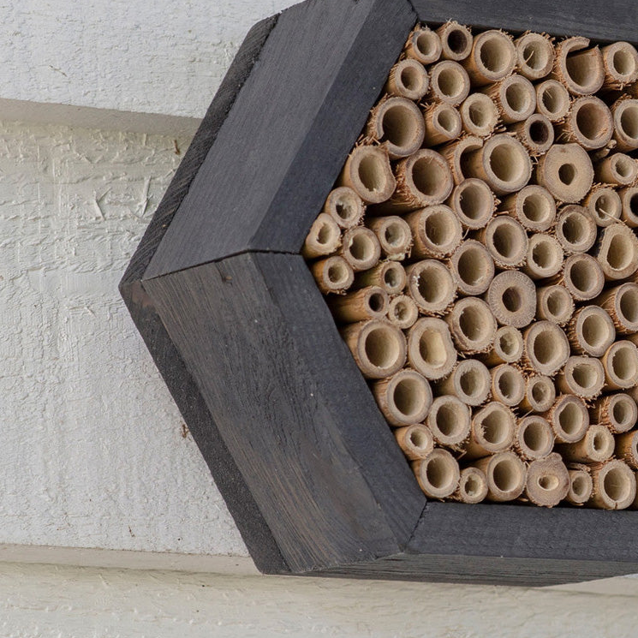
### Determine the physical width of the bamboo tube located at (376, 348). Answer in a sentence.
The bamboo tube located at (376, 348) is roughly 1.9 cm across.

